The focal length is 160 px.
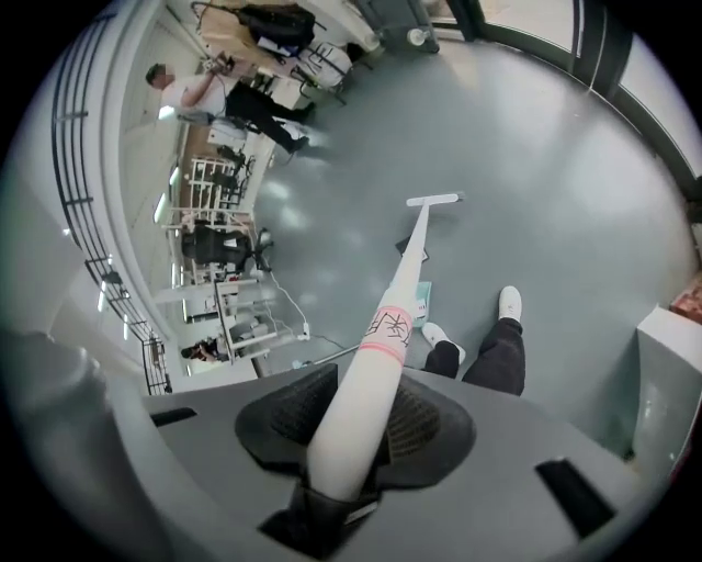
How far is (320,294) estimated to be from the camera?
5.066 feet

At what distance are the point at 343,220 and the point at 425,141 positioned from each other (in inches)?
31.08

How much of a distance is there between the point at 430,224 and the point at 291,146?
1978 millimetres

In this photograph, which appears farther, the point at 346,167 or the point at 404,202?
the point at 346,167

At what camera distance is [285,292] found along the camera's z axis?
2013 millimetres

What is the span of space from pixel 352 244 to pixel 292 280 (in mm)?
1020

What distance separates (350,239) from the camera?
4.056 feet

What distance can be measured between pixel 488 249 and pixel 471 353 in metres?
0.556

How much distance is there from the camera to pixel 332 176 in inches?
51.25

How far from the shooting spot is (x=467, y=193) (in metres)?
0.688

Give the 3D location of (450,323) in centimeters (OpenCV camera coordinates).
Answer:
(52.3, 22.7, 82.4)

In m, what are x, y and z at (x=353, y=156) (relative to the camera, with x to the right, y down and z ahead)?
(-0.011, -0.998, 1.132)

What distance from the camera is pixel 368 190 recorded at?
1.086 m

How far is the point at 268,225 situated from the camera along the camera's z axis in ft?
7.533

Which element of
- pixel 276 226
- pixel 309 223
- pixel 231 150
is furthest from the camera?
pixel 231 150

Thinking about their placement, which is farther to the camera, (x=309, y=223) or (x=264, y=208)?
(x=264, y=208)

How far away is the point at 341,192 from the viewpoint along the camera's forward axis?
1.250m

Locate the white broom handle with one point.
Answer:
[368,390]
